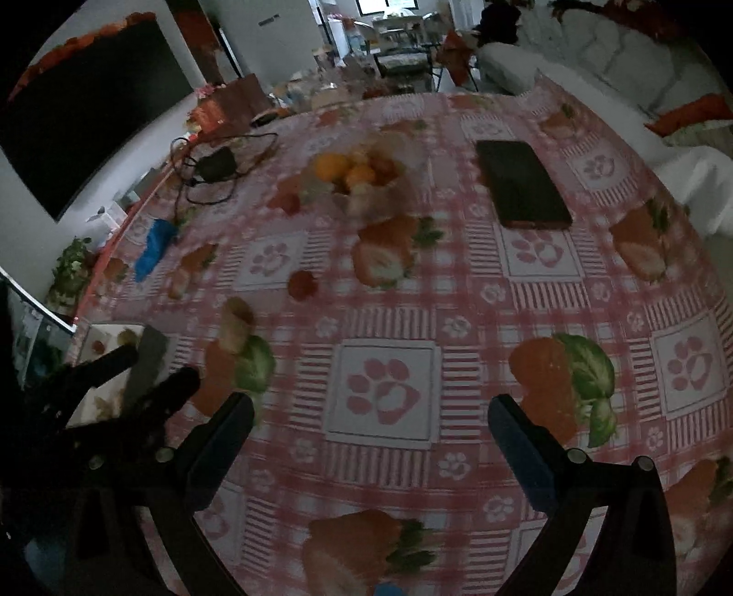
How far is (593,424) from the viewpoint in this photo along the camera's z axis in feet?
0.429

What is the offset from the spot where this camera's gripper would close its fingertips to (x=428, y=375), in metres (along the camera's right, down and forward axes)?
(0.037, 0.003, 0.049)

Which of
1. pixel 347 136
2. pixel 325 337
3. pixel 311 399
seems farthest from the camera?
pixel 347 136

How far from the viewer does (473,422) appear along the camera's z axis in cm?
15.6

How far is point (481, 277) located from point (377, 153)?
0.166 meters

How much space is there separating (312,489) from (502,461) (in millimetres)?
120

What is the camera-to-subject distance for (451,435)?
0.155 meters

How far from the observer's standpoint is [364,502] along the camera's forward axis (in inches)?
5.67

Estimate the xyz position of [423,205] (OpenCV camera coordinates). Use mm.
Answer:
(52, -105, 258)

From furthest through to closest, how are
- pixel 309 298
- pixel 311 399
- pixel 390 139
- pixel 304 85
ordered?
pixel 304 85
pixel 390 139
pixel 309 298
pixel 311 399

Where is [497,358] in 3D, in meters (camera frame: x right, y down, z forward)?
(0.084, 0.029, 0.172)

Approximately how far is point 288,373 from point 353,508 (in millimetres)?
106

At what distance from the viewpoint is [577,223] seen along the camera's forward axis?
208 millimetres

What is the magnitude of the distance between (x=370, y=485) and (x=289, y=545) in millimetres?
73

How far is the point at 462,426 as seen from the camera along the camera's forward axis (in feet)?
0.513

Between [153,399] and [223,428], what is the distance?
0.219 ft

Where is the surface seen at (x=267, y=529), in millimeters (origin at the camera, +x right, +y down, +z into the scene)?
(-70, 147, 142)

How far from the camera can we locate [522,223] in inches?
8.46

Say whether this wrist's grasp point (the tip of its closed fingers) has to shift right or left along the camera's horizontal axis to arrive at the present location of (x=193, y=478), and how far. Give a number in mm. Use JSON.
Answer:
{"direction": "left", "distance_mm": 49}

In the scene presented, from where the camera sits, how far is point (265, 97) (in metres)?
2.114

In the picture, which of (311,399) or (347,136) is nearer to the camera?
(311,399)

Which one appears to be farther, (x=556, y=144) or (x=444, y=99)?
(x=444, y=99)

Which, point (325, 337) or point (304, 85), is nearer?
point (325, 337)

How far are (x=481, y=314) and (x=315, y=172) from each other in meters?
0.206

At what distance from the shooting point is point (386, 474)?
0.151 metres

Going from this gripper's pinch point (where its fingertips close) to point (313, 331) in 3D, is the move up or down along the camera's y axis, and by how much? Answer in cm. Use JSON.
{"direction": "up", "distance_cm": 2.3}

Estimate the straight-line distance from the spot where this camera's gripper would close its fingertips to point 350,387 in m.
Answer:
0.058
